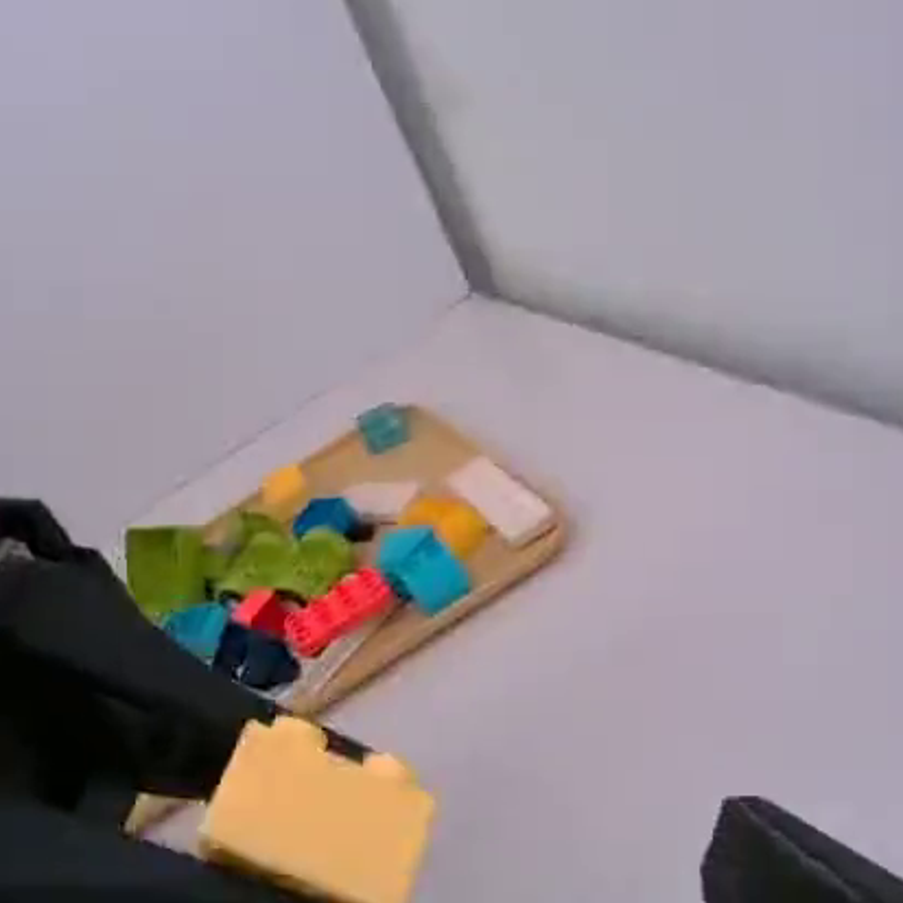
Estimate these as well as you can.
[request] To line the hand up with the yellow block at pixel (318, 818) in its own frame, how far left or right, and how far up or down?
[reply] 0.3 cm to the left and 2.2 cm down.
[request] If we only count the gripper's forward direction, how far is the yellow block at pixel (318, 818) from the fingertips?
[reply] Approximately 2.7 cm.
